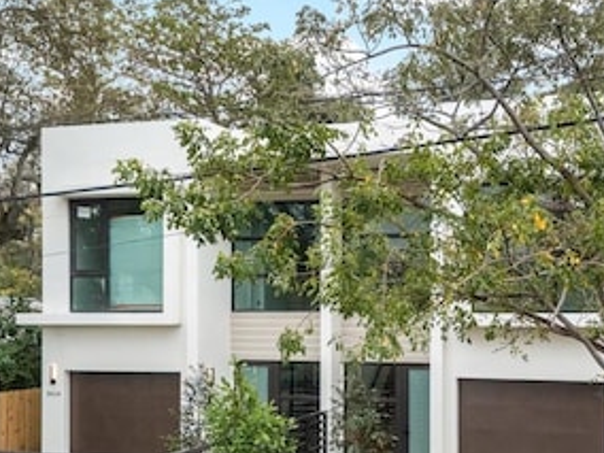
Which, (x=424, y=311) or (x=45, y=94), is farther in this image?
(x=45, y=94)

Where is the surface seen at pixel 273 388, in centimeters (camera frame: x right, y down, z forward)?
(-48, 272, 1493)

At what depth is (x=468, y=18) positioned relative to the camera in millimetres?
7625

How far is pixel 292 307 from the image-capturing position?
15.3 metres

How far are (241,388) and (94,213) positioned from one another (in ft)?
19.7

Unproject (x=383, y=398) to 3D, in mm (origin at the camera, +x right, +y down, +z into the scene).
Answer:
(1308, 2751, 14121)

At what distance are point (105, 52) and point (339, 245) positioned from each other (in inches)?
550

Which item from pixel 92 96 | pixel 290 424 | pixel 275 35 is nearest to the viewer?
pixel 275 35

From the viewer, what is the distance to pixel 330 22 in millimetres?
8068

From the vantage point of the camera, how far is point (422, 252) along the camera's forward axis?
760 centimetres

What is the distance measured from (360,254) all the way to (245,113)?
65.9 inches

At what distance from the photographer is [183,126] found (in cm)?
823

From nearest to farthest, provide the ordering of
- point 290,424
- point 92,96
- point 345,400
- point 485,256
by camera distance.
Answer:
point 485,256, point 290,424, point 345,400, point 92,96

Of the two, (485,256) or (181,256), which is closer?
(485,256)

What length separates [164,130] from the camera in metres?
14.4

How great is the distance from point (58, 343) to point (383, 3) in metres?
9.52

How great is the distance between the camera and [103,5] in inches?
780

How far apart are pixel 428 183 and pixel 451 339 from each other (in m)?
6.29

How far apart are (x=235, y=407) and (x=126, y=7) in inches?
508

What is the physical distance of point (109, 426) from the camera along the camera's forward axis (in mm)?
14826

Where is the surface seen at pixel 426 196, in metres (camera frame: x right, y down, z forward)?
(1.10, -0.25, 7.98)

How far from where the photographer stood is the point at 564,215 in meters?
7.36

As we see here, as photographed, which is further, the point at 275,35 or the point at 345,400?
the point at 345,400
